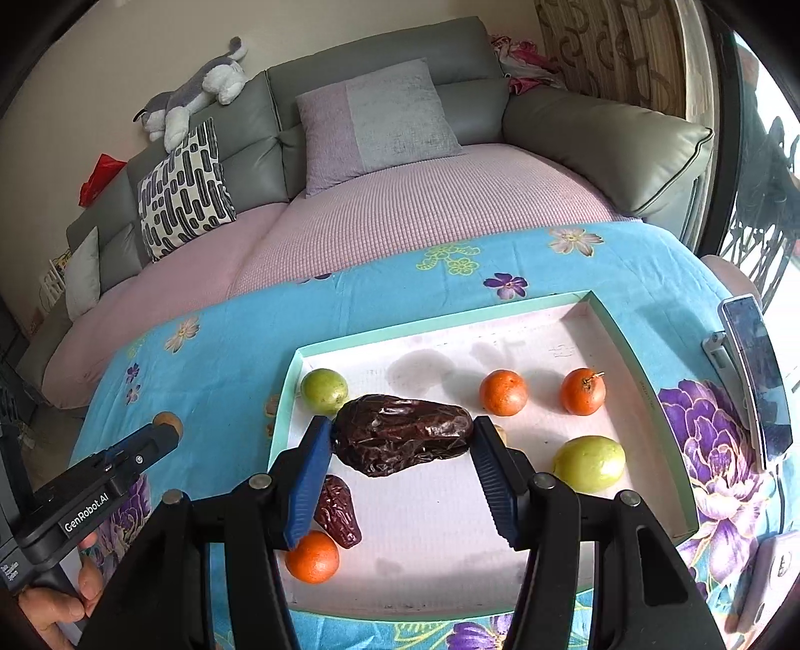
If a cord tied at the lens exactly reached the green fruit at pixel (324, 390), would it be too short for the large glossy dark date at pixel (402, 440)? Format: JSON

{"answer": "no"}

Towing the smaller date at pixel (339, 509) and the large glossy dark date at pixel (402, 440) away from the lens together, is the large glossy dark date at pixel (402, 440) the trailing one? Format: JSON

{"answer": "yes"}

